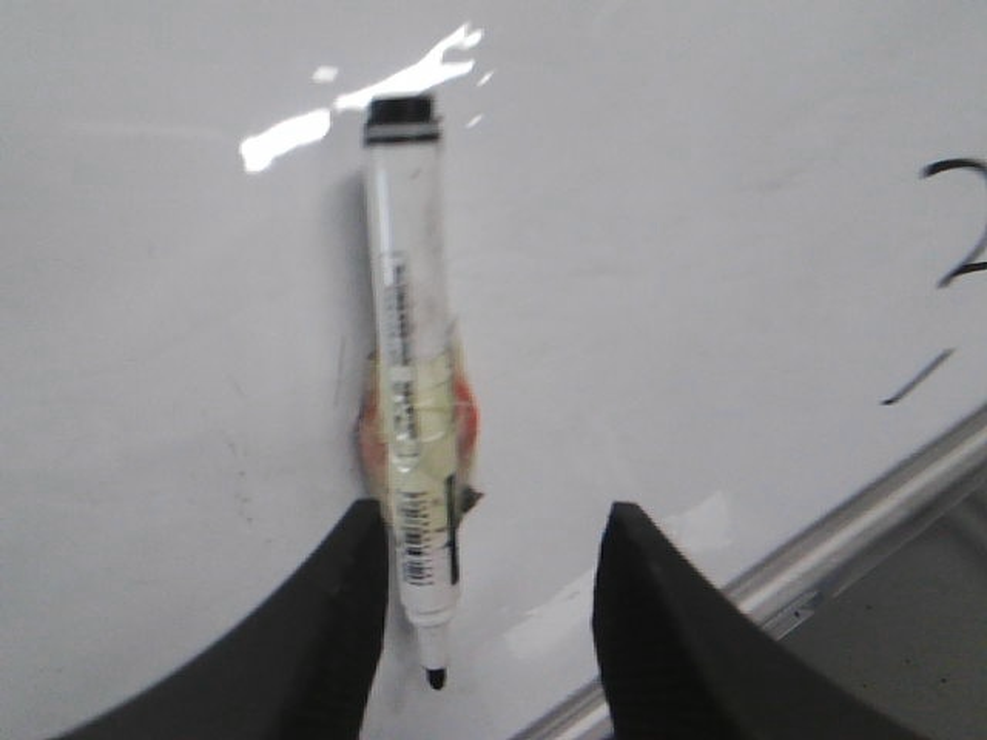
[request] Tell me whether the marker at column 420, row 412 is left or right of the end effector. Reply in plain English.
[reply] Relative to the gripper, the marker at column 420, row 412 is on the left.
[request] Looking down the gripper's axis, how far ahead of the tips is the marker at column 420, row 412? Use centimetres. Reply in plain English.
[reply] The approach-axis offset between the TCP and the marker at column 420, row 412 is 5.1 cm.
